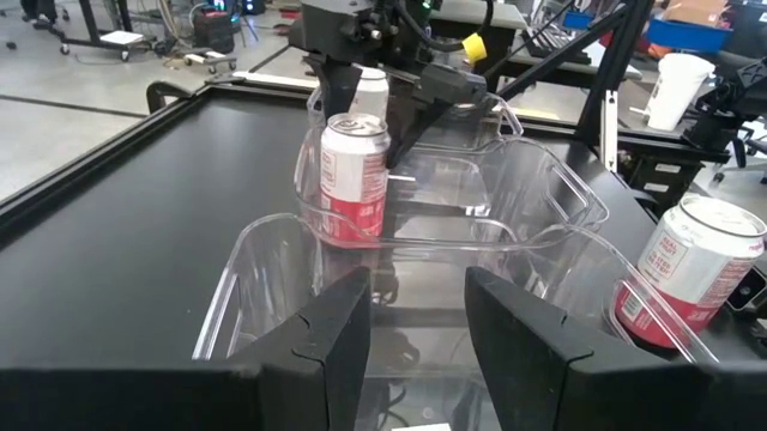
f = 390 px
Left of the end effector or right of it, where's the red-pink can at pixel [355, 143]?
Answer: left
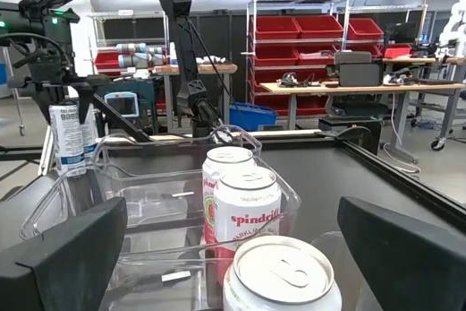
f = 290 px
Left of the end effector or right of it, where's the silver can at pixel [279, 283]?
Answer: right
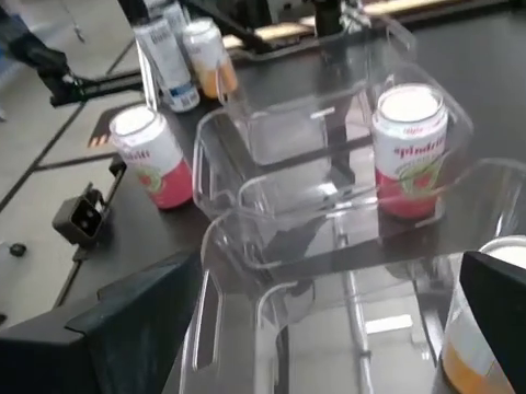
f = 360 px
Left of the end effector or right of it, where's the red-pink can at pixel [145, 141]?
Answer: left
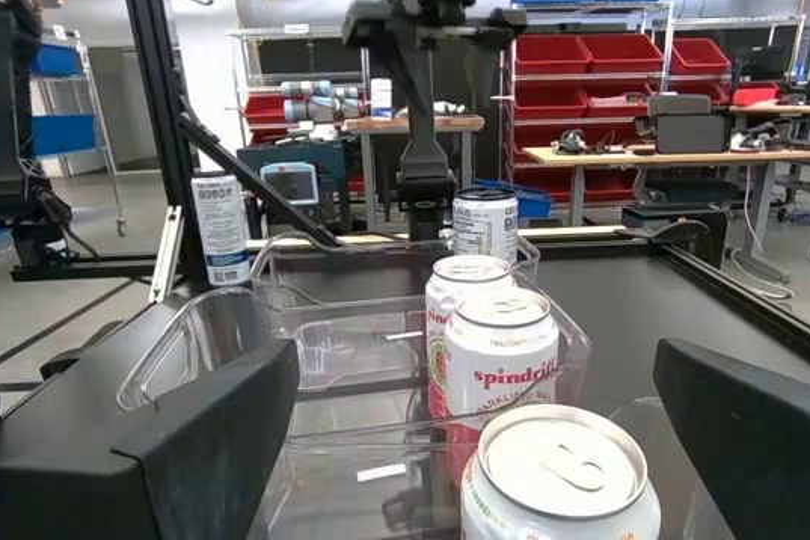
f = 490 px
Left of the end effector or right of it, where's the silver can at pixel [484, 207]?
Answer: right
